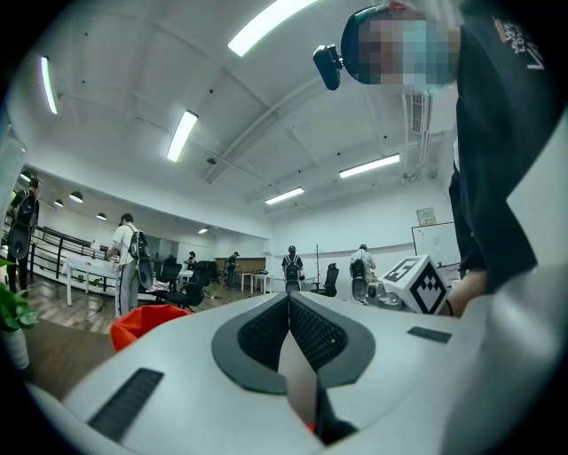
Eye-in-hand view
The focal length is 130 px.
Point column 339, row 199 has a depth from the camera of 3.92 meters.
Point column 219, row 219 has a depth from the camera of 3.76 meters.
Point column 379, row 215 has a depth from the camera of 3.13 meters.
